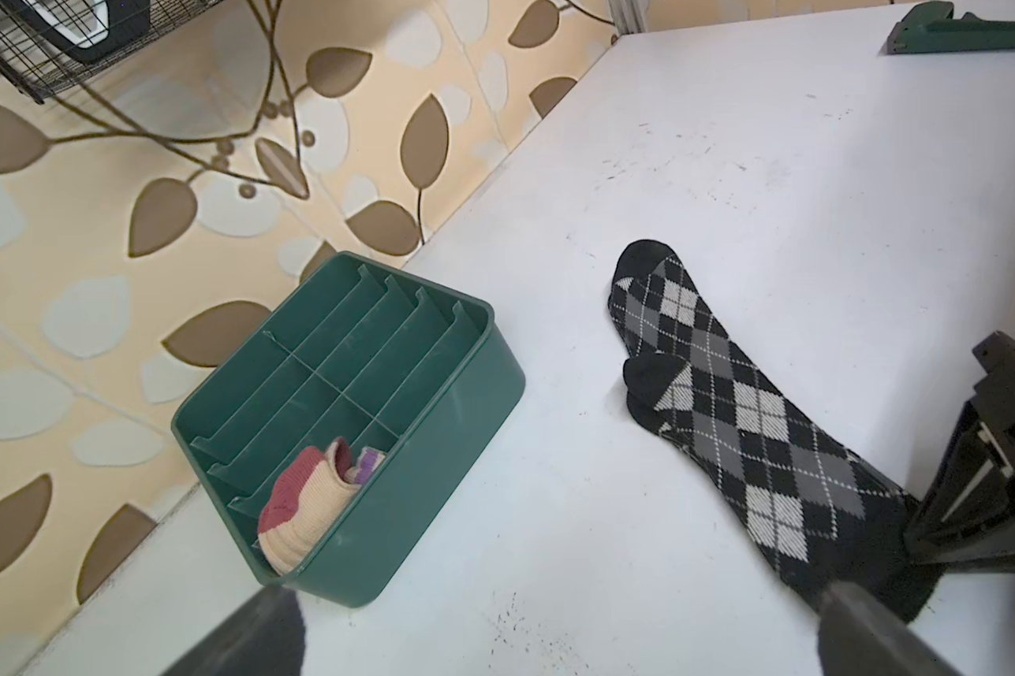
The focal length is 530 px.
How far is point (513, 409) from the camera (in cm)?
46.2
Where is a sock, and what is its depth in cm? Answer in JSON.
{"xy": [824, 514], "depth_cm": 30.5}
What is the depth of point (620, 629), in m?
0.32
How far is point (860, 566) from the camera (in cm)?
28.2
